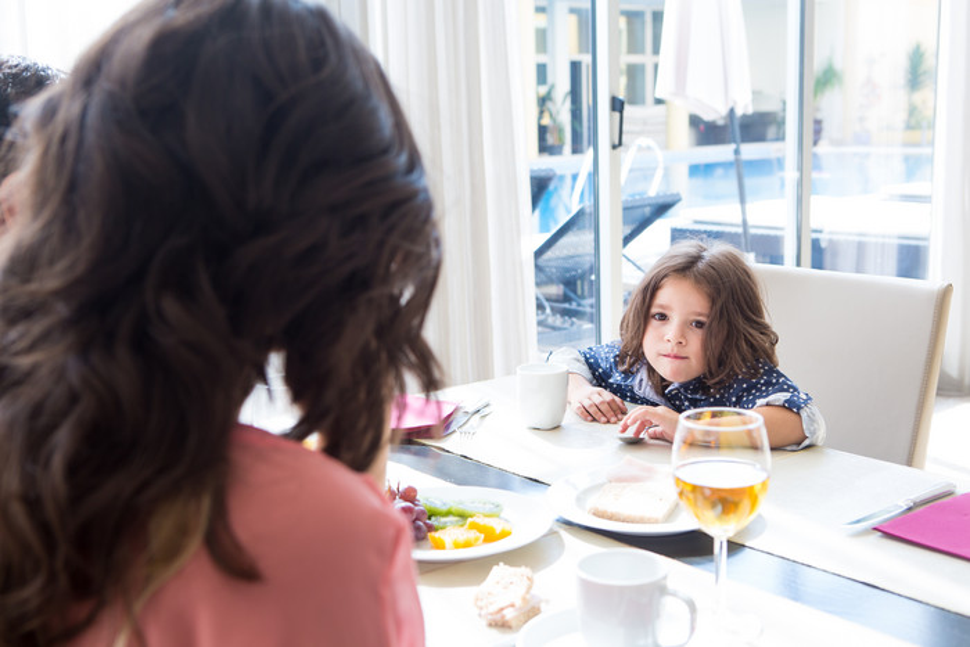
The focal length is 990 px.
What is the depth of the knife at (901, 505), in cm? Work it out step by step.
Edges: (848, 527), (955, 485)
Real span across the view ≈ 13.3 cm
Span in the image = √((955 - 848)² + (527 - 485)²) = 115 px
Distance from the camera = focal length × real span / span in the image = 990 × 13.3 / 115 = 114.5 cm
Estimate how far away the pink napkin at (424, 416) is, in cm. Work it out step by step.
Edges: (393, 408), (457, 408)
Real span across the view ≈ 10.2 cm
Span in the image = 457 - 393 = 64 px
Distance from the camera = focal length × real span / span in the image = 990 × 10.2 / 64 = 157.8 cm
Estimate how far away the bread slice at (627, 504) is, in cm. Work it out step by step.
Edges: (587, 502), (678, 502)
Real span across the view ≈ 10.6 cm
Span in the image = 678 - 587 = 91 px
Distance from the camera = focal length × real span / span in the image = 990 × 10.6 / 91 = 115.3 cm
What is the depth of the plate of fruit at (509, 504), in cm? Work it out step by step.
Edges: (413, 557), (553, 515)
Real span across the view ≈ 16.7 cm
Span in the image = √((553 - 413)² + (557 - 515)²) = 146 px
Distance from the camera = focal length × real span / span in the image = 990 × 16.7 / 146 = 113.2 cm
